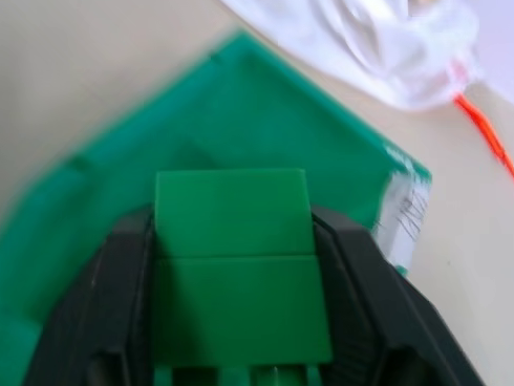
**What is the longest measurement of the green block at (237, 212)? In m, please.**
0.031

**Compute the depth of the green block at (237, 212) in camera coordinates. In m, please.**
0.084

